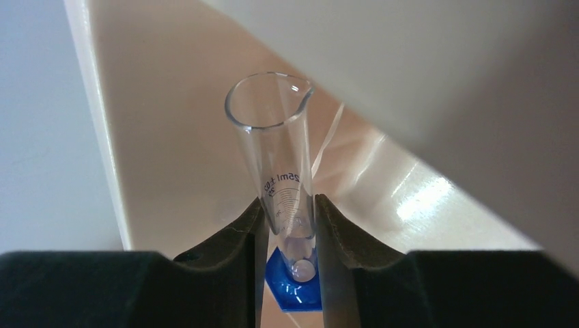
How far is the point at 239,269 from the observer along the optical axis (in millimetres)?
68

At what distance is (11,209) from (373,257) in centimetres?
36.5

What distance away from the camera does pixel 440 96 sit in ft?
0.48

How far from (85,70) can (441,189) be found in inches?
10.19

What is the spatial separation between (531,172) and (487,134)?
25mm

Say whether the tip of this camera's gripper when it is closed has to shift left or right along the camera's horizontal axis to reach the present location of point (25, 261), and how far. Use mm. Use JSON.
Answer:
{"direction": "left", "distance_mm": 29}

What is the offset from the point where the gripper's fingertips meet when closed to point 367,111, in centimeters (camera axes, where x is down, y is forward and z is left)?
(-5.0, 2.8, -4.5)

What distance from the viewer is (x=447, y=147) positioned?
15.5 centimetres

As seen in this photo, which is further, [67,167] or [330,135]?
[67,167]

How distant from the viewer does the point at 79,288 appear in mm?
32

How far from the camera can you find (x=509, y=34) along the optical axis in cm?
12.1

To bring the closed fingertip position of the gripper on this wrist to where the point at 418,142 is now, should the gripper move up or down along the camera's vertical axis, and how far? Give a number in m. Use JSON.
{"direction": "up", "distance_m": 0.030}

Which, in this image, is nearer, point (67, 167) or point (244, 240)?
point (244, 240)

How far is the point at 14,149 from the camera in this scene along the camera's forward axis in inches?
9.21

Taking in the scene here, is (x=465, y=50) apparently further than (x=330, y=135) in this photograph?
No

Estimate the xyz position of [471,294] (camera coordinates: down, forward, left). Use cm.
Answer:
(1.3, 3.1, -1.9)

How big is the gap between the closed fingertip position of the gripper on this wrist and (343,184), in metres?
0.07

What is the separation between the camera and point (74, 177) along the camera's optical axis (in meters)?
0.31

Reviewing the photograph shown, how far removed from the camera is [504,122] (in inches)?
5.21

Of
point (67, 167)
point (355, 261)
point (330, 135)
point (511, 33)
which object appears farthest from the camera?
point (67, 167)

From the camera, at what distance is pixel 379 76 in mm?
163

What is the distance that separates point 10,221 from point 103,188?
8.7cm

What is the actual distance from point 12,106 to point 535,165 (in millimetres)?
316

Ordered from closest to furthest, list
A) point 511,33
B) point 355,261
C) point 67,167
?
1. point 355,261
2. point 511,33
3. point 67,167

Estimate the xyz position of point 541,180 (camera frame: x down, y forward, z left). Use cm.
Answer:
(0.5, 13.1, -11.0)

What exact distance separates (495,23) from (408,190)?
95 millimetres

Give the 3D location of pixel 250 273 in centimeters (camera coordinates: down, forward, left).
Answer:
(2.9, 8.4, 1.2)
